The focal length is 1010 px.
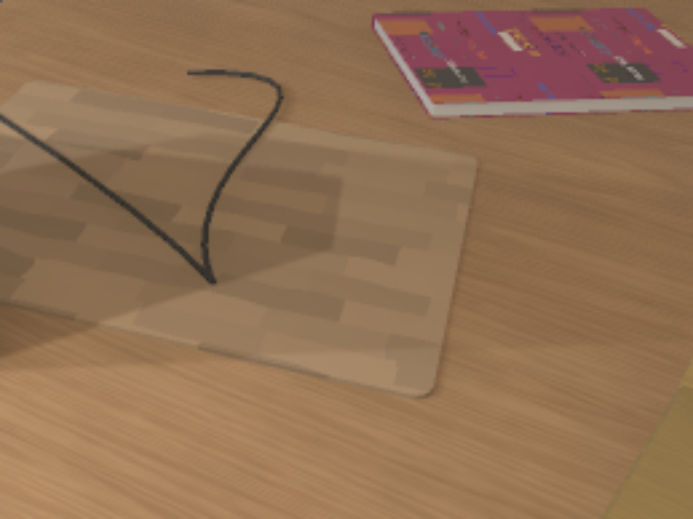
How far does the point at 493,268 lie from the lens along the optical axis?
0.58m

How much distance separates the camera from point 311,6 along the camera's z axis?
873 mm

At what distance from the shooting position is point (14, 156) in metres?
0.62

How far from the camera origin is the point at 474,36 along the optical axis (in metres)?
0.82

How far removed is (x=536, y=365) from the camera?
0.52 m
